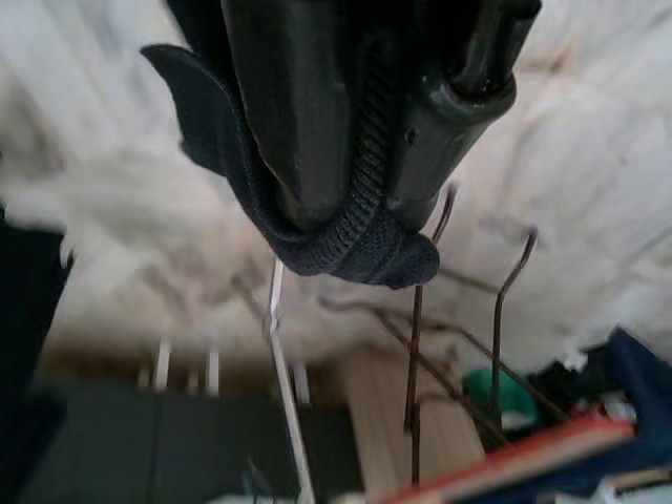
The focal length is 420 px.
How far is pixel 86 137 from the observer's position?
31.58 inches

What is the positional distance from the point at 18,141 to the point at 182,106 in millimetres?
880

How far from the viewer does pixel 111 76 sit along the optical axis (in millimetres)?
728

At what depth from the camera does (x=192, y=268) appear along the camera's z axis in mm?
1127

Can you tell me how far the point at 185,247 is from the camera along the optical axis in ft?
3.484

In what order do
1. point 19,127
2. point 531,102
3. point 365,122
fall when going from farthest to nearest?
1. point 531,102
2. point 19,127
3. point 365,122

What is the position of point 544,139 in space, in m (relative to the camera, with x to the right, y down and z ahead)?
(0.514, -0.296, 1.020)

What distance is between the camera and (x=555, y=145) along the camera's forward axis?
1.043 m

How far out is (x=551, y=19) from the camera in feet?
2.659

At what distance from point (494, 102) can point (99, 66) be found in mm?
840

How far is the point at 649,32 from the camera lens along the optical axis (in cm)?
86.4

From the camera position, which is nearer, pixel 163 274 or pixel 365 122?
pixel 365 122

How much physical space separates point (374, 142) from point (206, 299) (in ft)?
4.104

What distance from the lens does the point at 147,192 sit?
3.000 ft

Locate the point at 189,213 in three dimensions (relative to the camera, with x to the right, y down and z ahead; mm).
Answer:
(-346, -106, 979)

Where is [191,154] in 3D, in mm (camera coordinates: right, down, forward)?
(-50, -36, 143)

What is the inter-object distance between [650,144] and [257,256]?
3.611 ft

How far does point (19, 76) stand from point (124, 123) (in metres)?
0.169

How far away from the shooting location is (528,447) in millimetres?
597

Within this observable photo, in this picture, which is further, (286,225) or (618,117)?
(618,117)

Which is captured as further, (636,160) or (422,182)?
(636,160)

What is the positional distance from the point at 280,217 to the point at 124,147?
2.896 ft

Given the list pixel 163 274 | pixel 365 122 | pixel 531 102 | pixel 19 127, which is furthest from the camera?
pixel 163 274
